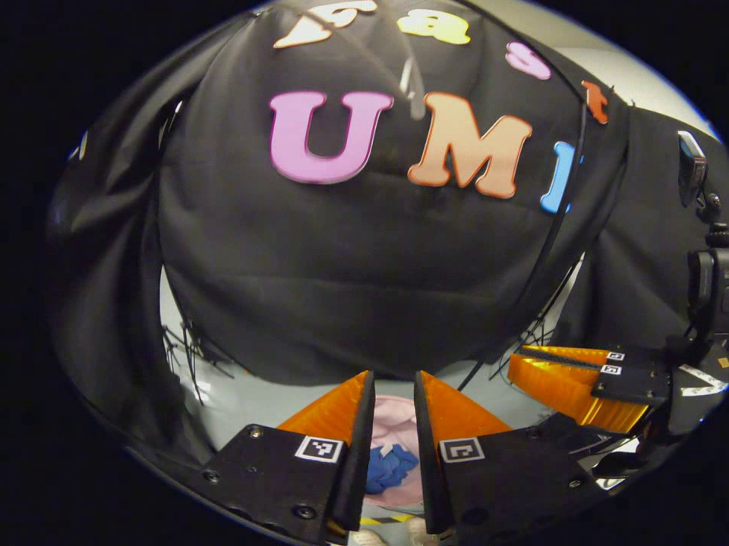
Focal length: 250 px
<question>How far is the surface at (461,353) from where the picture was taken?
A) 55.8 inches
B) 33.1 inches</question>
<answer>B</answer>
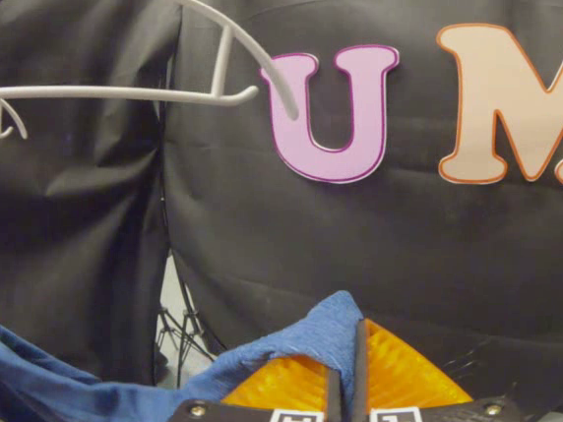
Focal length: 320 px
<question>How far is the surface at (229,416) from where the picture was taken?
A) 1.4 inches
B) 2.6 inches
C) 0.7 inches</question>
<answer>B</answer>
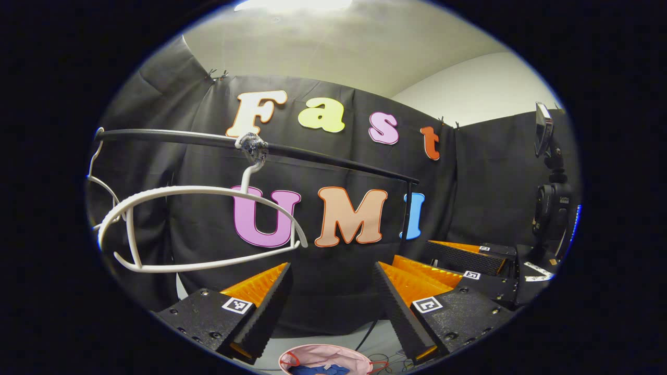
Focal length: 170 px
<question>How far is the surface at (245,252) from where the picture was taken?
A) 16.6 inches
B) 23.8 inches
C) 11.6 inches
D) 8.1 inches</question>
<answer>B</answer>
